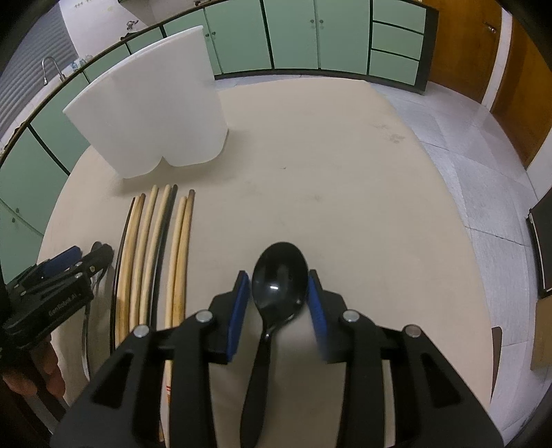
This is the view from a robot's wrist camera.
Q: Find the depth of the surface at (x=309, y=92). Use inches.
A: 9.4 in.
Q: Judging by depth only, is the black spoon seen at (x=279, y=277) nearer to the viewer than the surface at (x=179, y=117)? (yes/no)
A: Yes.
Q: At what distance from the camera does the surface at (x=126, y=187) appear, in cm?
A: 19.8 cm.
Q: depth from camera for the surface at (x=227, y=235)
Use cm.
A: 15.1 cm.
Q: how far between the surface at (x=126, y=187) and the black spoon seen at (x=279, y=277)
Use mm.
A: 210 mm.
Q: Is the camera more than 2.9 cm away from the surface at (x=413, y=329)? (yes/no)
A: Yes.
